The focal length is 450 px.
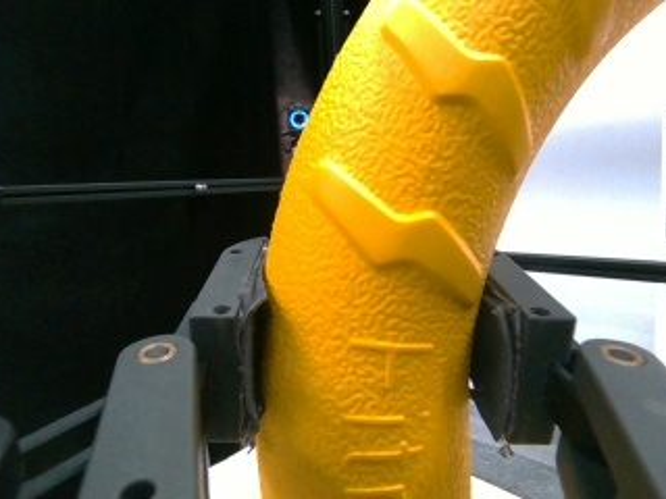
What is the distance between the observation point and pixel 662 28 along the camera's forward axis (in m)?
1.271

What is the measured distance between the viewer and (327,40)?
1.442m

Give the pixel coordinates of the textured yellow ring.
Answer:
[381, 281]

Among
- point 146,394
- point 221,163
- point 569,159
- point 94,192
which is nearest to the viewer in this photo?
point 146,394

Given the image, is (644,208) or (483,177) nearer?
(483,177)

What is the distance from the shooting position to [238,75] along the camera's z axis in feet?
4.308

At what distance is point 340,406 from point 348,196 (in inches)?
1.35

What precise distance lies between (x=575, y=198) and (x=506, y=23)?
5.190ft

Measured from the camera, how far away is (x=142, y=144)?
1127mm

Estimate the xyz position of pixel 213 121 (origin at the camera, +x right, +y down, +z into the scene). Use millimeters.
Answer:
(-338, -361, 1267)

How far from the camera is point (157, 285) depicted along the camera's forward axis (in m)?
1.175

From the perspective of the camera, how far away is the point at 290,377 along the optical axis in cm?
7.8

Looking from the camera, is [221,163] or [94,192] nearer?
[94,192]

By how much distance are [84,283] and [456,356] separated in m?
1.157

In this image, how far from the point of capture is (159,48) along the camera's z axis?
3.736ft

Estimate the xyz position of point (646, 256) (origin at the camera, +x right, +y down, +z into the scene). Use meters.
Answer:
(0.936, 0.022, 1.367)

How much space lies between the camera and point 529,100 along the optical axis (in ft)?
0.217

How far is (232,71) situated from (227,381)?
1.364 meters
